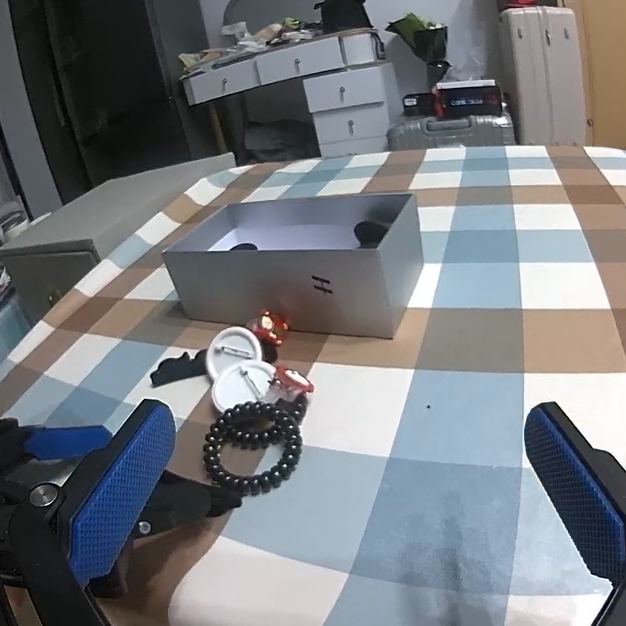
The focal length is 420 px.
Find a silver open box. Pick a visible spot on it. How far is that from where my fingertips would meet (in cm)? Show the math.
Where the fingertips would meet: pixel (355, 397), depth ≈ 12.9 cm
Silver open box: pixel (301, 284), depth ≈ 26.9 cm
Forward = object depth - fingertip depth = 26.9 - 12.9 = 14.0 cm
Right of the fingertips ≈ -3.4 cm
Down from the fingertips ≈ -3.5 cm
Total distance = √(forward² + right² + down²) = √(14.0² + (-3.4)² + (-3.5)²) = 14.8 cm
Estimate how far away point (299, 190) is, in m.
0.595
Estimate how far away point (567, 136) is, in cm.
145.8
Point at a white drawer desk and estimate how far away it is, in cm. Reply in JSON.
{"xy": [314, 84], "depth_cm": 164.9}
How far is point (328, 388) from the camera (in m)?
0.238
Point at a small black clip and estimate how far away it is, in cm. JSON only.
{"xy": [175, 371], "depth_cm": 26.6}
